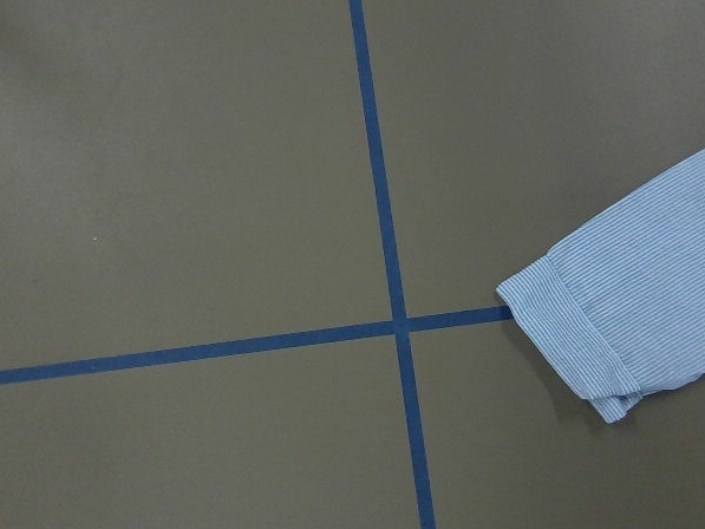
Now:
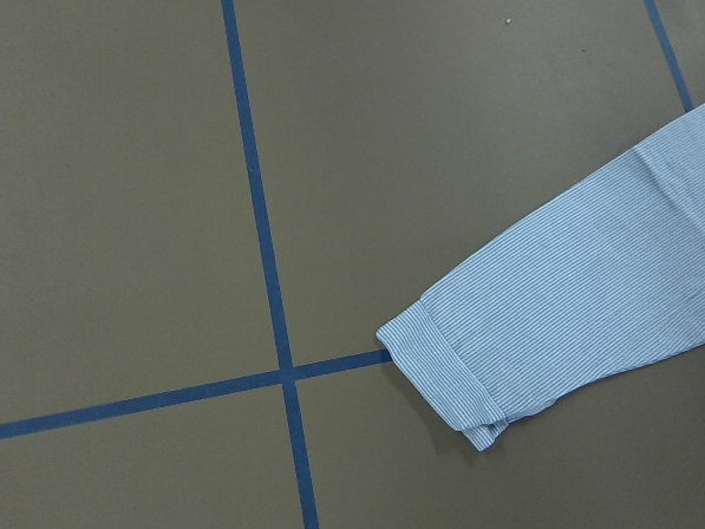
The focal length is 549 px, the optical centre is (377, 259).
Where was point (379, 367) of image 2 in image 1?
[498, 325]
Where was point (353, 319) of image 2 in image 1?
[472, 272]
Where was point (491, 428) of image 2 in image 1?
[623, 399]
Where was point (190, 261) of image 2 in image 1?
[306, 205]
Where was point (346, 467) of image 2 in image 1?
[459, 425]
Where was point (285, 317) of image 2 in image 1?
[400, 266]
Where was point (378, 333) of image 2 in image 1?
[498, 288]
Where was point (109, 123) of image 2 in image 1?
[229, 63]
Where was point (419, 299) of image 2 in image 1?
[546, 254]
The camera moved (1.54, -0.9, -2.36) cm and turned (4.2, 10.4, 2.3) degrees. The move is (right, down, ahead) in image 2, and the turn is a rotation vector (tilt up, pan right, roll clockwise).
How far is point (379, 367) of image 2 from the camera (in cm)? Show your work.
In image 1: (498, 325)
Lens distortion: small
Corrected for the turn = (498, 325) rotated by (-4.2, -10.4, -2.3) degrees = (401, 361)
Parallax in x = 401 - 379 = 22 px
Pixels from centre = 401 - 377 = 24 px
Depth = (focal length * move right - pixels from centre * move ahead) / parallax = (549 * 1.54 - 24 * (-2.36)) / 22 = (845.46 - (-56.64)) / 22 = 902.1 / 22 = 41.0 cm
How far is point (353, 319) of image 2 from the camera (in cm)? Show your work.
In image 1: (472, 272)
Lens distortion: small
Corrected for the turn = (472, 272) rotated by (-4.2, -10.4, -2.3) degrees = (373, 310)
Parallax in x = 373 - 353 = 20 px
Pixels from centre = 373 - 377 = -4 px
Depth = (focal length * move right - pixels from centre * move ahead) / parallax = (549 * 1.54 - (-4) * (-2.36)) / 20 = (845.46 - 9.44) / 20 = 836.02 / 20 = 41.8 cm
